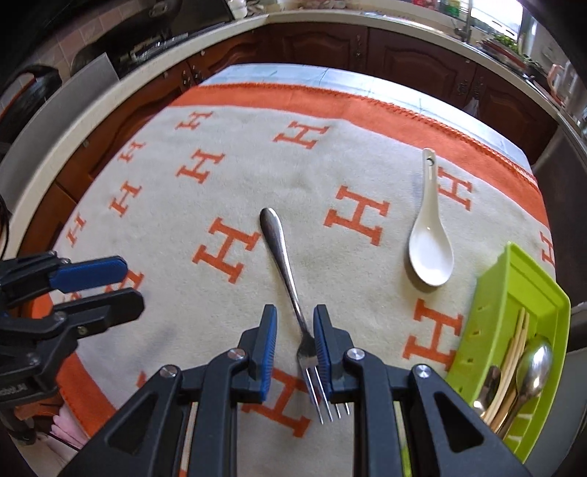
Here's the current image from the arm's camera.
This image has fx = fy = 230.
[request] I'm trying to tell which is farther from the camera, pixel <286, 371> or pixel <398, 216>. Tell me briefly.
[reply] Between pixel <286, 371> and pixel <398, 216>, the one lying at greater depth is pixel <398, 216>.
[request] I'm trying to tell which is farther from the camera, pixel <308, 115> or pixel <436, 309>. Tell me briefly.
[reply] Between pixel <308, 115> and pixel <436, 309>, the one lying at greater depth is pixel <308, 115>.
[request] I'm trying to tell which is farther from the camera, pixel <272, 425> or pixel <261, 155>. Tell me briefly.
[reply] Between pixel <272, 425> and pixel <261, 155>, the one lying at greater depth is pixel <261, 155>.
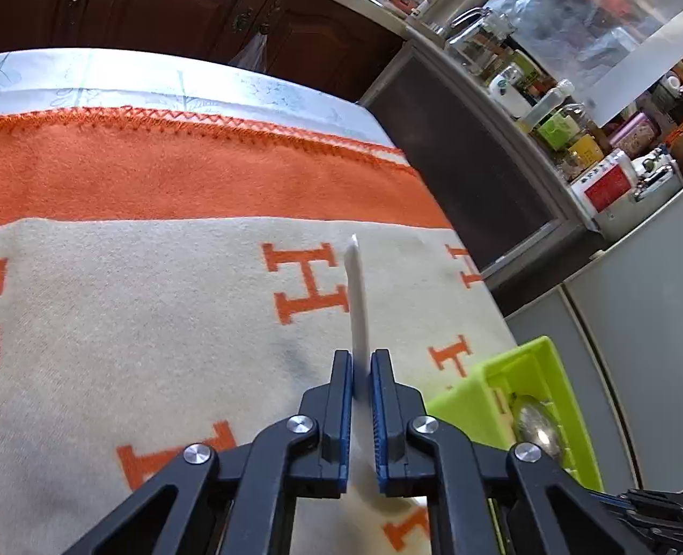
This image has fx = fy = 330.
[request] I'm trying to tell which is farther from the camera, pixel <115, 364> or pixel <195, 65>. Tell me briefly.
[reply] Between pixel <115, 364> and pixel <195, 65>, the one lying at greater depth is pixel <195, 65>.
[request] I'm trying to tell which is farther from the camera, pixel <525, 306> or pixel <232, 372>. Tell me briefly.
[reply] Between pixel <525, 306> and pixel <232, 372>, the one lying at greater depth is pixel <525, 306>.
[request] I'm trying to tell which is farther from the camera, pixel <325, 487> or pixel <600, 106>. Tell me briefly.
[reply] Between pixel <325, 487> and pixel <600, 106>, the one lying at greater depth is pixel <600, 106>.
